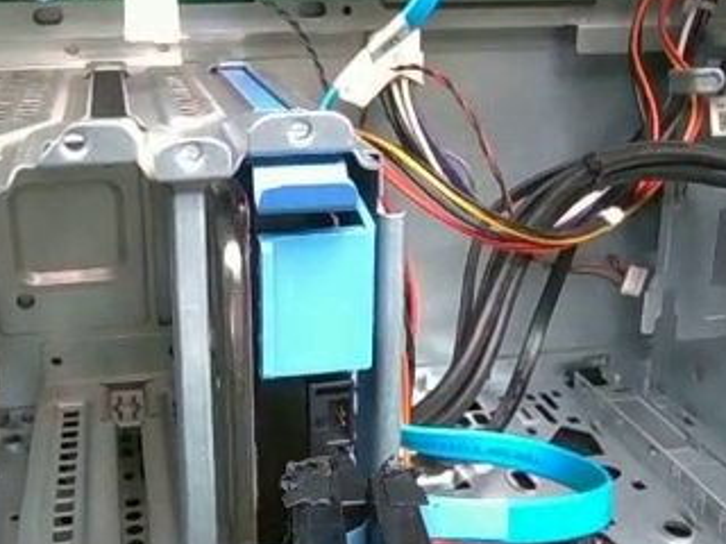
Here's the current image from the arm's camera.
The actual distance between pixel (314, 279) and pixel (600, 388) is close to twenty-four centimetres.
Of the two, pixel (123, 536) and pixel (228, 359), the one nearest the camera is pixel (228, 359).
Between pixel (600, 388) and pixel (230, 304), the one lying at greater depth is pixel (600, 388).
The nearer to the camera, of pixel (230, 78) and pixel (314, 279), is pixel (314, 279).
